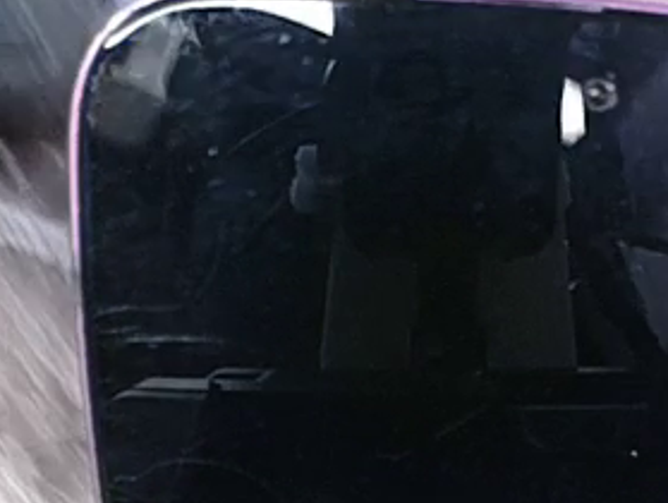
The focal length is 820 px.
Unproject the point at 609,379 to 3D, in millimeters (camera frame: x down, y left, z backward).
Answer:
(11, -24, -67)

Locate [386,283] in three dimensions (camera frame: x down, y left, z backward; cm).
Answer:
(0.3, -0.4, -6.8)

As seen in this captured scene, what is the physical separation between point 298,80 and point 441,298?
21 mm

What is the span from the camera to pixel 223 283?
0.228 ft

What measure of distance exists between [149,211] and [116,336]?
0.039ft

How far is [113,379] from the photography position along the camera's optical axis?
0.238 feet

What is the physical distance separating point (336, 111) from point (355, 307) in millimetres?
16

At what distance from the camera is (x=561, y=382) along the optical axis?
6.8 centimetres

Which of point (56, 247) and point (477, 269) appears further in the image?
point (56, 247)

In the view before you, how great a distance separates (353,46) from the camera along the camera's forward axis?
6.4cm

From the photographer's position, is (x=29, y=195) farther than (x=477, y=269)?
Yes

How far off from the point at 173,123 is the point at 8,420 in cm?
24.1

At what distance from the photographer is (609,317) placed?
0.217 feet

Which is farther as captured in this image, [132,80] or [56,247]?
[56,247]

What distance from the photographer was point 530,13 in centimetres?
6.2

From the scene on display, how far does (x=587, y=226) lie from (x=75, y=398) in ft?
0.794

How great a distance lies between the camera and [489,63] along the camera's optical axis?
63mm

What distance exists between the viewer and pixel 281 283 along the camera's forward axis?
69mm

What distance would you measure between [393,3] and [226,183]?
20mm

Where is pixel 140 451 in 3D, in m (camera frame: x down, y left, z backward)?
(0.018, 0.018, -0.074)

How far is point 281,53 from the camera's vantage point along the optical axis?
6.5 centimetres
